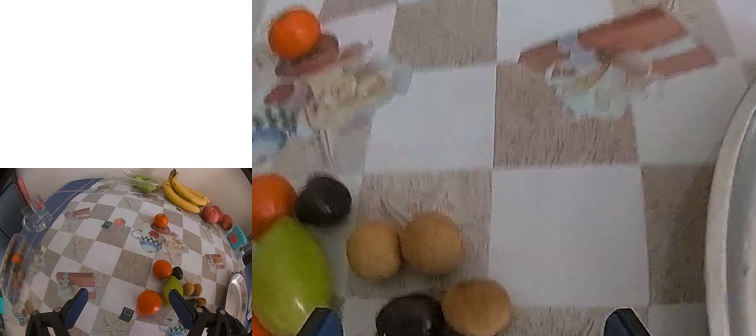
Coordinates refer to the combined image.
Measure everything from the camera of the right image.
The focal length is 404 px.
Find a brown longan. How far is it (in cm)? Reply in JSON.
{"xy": [475, 309], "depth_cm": 14.4}
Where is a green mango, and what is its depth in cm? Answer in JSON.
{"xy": [288, 274], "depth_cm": 15.4}
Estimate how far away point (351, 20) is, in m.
0.248
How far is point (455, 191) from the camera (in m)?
0.185
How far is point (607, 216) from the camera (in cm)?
16.4
